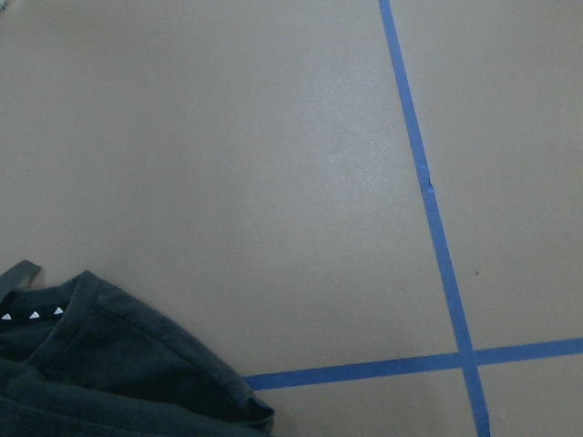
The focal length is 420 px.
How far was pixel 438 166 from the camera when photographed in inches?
13.25

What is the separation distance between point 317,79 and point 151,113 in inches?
5.85

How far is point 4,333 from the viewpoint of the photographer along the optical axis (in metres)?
0.297

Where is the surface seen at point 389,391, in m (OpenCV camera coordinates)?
(0.064, 0.115, 0.278)

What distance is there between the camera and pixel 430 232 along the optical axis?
31.7 centimetres

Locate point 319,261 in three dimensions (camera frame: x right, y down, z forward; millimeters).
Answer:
(20, 33, 313)

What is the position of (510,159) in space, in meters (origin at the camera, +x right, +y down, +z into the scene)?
(0.174, -0.046, 0.336)

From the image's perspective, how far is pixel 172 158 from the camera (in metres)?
0.350

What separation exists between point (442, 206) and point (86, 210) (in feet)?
0.922

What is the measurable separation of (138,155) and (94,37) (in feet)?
0.473

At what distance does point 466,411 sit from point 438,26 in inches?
12.78

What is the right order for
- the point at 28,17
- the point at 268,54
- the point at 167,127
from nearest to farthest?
the point at 167,127, the point at 268,54, the point at 28,17

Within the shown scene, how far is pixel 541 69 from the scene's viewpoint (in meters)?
0.366

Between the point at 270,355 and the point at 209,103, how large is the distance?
218 millimetres

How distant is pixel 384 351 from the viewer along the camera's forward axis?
0.943 ft

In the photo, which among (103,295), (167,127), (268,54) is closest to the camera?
(103,295)

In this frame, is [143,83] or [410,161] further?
[143,83]

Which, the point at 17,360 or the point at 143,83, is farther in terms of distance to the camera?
the point at 143,83

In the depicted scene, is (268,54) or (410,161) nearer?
(410,161)

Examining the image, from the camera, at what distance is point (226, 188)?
0.338 meters

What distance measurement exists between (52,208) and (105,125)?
0.083 meters

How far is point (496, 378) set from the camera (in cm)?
27.8

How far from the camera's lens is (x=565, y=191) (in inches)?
12.74
